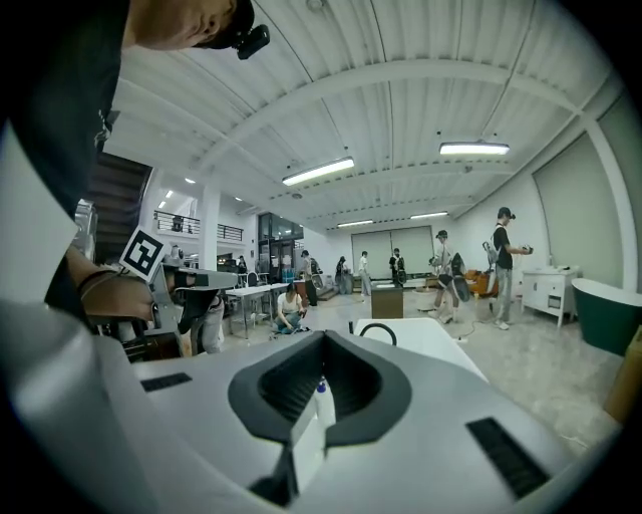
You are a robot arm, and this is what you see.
Let me know the depth of the spot at pixel (206, 175). (in m) No need to be exact.
2.0

How far from the spot at pixel (422, 194) is the spot at pixel (298, 213) (m)? No need to be exact.
3.7

Is the spot at pixel (246, 181) in front of the spot at pixel (422, 194), as seen from the camera?
yes

Can you tell how far the spot at pixel (298, 213) is from the camera (m)? No need to be exact.
4.7

Checking: how far is the spot at pixel (430, 159) from the spot at pixel (206, 175) (m)? No need to be exact.
3.9

